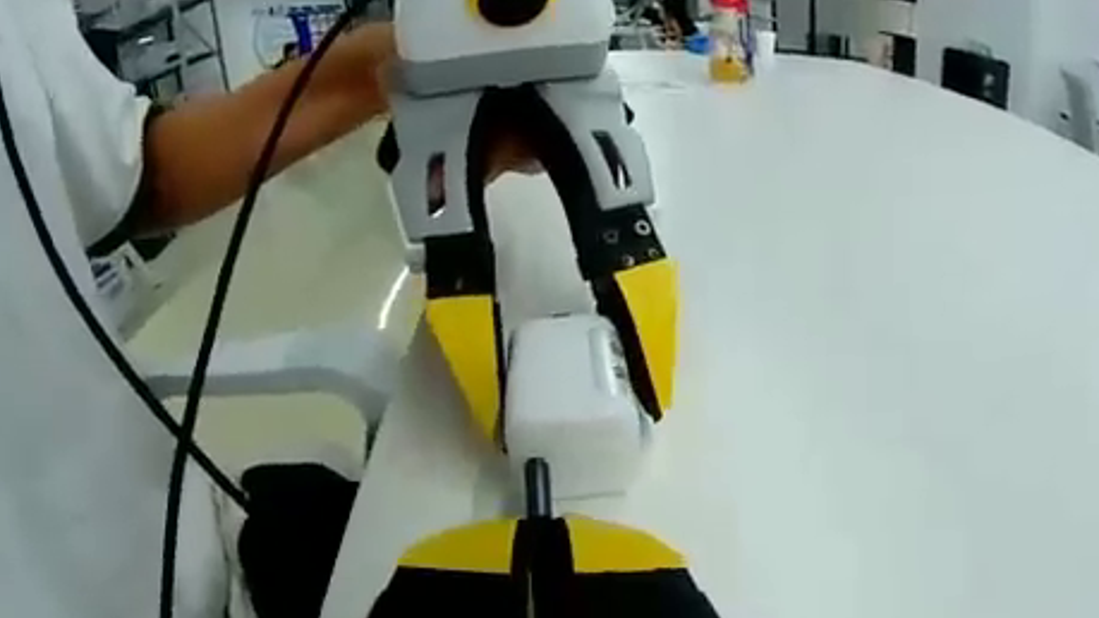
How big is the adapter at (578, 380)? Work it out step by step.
Real size ≈ 5.6 cm
Edge pixels: (578, 314), (578, 499)
Size in the image = 499 - 314 = 185 px
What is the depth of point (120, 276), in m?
1.705
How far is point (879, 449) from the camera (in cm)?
13.8
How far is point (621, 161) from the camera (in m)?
0.176
